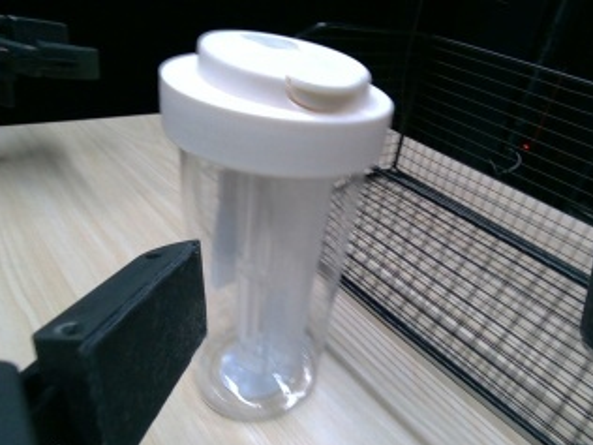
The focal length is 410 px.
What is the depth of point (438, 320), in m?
0.304
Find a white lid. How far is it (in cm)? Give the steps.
Location: (274, 107)
Endpoints: (161, 89), (389, 121)
Apparent size = √((389 − 161)² + (121 − 89)²) = 230 px
True size ≈ 7.6 cm
Depth = focal length × true size ÷ apparent size = 410 × 7.6 ÷ 230 = 13.5 cm
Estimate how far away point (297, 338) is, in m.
0.186
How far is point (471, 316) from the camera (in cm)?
31.2
